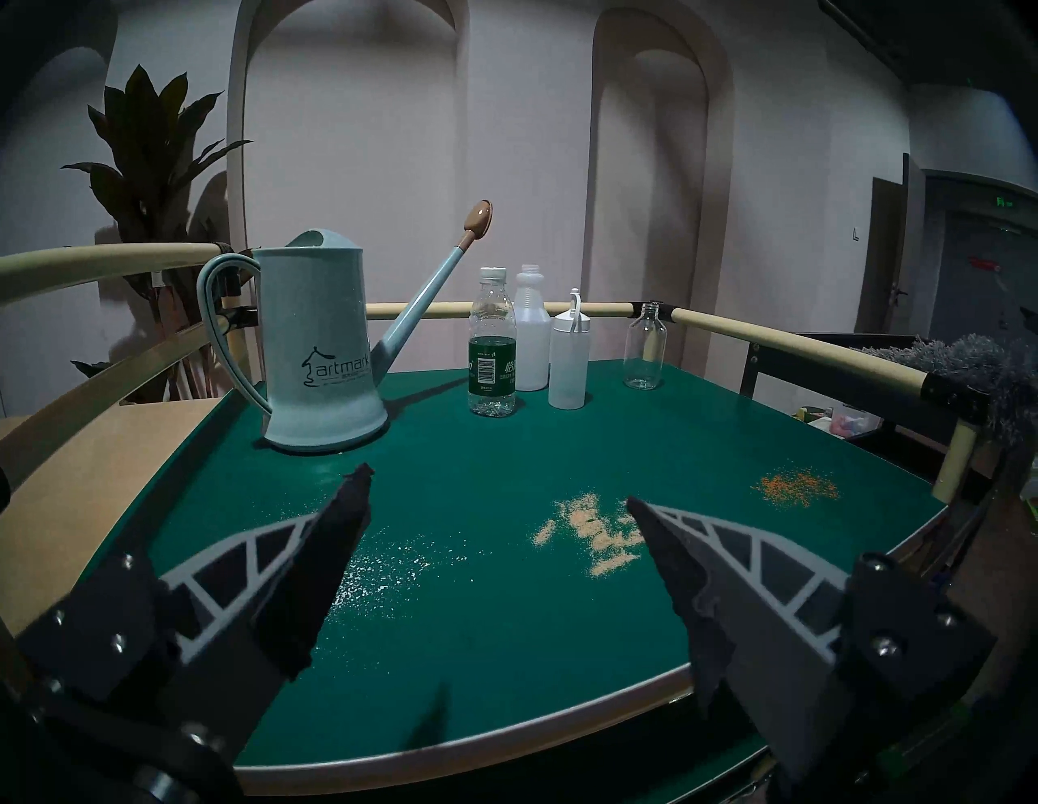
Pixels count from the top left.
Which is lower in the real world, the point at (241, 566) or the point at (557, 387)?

the point at (557, 387)

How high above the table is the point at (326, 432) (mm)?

roughly 23 mm

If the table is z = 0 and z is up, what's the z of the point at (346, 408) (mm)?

roughly 43 mm

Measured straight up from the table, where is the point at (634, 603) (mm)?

roughly 0 mm

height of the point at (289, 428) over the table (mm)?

roughly 29 mm

